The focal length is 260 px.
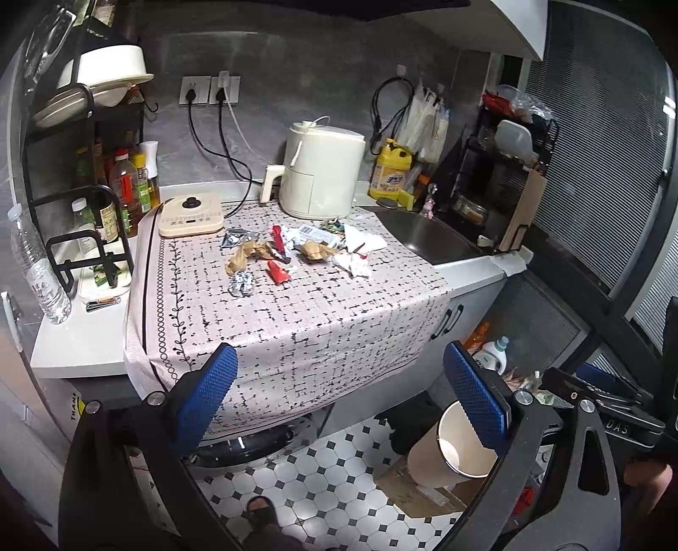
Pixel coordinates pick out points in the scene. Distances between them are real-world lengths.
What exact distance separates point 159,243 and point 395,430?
4.182ft

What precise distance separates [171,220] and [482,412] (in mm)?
682

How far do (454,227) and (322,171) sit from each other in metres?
0.567

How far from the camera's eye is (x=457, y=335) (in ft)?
2.927

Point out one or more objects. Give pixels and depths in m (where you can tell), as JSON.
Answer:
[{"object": "foil ball", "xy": [242, 283], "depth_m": 0.457}, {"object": "beige bin", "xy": [445, 449]}, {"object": "cream induction cooker", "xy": [192, 214], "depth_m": 0.581}, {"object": "sink", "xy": [428, 233], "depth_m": 0.977}, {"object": "red wrapper", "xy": [278, 271], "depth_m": 0.469}, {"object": "water bottle", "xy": [38, 263]}]

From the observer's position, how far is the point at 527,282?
875 millimetres

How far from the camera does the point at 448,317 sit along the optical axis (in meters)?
0.689

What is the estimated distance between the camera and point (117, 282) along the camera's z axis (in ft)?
1.172

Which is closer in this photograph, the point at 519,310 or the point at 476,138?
the point at 476,138

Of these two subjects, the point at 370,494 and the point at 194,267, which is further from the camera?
the point at 370,494

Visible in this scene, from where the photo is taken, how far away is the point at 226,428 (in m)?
0.429

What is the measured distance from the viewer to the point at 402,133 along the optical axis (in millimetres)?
866

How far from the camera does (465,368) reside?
0.094 metres

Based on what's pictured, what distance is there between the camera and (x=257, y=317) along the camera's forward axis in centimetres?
40.3

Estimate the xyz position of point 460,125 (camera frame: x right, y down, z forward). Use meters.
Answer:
(0.509, -0.609, 0.881)

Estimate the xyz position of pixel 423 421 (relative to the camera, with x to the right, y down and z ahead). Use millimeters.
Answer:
(444, 783, 1152)

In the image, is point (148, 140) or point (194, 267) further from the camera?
point (148, 140)

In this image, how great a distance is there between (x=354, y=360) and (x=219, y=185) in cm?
65.0
